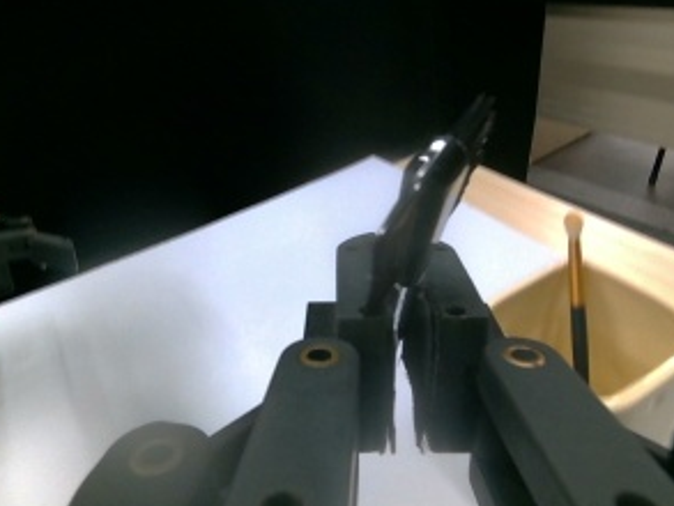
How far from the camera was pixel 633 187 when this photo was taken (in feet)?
5.493

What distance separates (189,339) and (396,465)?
0.719 feet

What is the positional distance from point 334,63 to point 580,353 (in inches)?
36.01

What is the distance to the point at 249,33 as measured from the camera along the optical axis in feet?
3.064

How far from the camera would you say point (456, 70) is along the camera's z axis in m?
1.149

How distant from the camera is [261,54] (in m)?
0.962

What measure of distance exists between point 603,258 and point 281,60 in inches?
29.40

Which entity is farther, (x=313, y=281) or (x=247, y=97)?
(x=247, y=97)

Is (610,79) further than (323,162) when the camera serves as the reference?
Yes

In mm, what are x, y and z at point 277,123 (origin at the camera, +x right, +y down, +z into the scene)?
(-123, -271, 1035)

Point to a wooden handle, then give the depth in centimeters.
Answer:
(576, 290), 25.7 centimeters

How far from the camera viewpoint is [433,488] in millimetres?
291

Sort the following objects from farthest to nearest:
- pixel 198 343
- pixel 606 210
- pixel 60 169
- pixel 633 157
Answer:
pixel 633 157 > pixel 606 210 > pixel 60 169 > pixel 198 343

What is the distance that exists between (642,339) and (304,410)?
0.245m

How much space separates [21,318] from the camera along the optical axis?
511 millimetres

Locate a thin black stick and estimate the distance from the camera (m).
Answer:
[429, 201], 0.077 m

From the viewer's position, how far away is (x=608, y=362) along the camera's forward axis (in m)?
0.271

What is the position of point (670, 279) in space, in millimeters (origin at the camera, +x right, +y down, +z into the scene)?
(286, 23, 420)

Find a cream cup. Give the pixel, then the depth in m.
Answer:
(606, 339), 0.267 m

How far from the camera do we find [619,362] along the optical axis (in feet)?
0.871
